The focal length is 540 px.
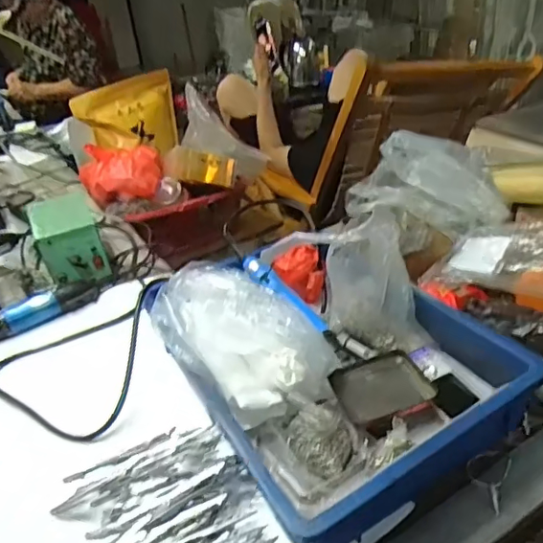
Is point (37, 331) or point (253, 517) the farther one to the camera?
point (37, 331)

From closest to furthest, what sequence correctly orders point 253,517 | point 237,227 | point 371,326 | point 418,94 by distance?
point 253,517, point 371,326, point 237,227, point 418,94

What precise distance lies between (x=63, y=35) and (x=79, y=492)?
2.27m

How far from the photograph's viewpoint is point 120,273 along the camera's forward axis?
3.061ft

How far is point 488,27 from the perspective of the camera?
5.344ft

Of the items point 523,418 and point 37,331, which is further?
point 37,331

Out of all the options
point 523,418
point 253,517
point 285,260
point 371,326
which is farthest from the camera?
point 285,260

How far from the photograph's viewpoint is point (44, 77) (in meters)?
2.50

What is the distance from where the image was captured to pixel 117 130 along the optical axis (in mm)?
1279

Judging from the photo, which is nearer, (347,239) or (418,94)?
(347,239)

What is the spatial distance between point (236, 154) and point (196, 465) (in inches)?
31.43

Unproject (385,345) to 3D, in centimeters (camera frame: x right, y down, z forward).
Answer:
(14.0, 9.0, 65.1)

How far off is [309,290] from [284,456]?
0.925 feet

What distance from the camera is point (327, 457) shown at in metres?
0.51

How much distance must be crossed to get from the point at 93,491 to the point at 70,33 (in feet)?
7.52

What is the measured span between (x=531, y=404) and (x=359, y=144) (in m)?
0.98

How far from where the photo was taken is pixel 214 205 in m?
1.26

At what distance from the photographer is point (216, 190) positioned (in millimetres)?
1193

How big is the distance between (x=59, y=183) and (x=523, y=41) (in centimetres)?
131.5

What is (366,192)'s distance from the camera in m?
1.09

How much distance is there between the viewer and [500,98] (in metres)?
1.43

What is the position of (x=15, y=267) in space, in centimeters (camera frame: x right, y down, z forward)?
(-46.5, -0.5, 103.4)

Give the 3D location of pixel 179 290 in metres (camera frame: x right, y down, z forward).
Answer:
(-0.101, 0.022, 0.614)
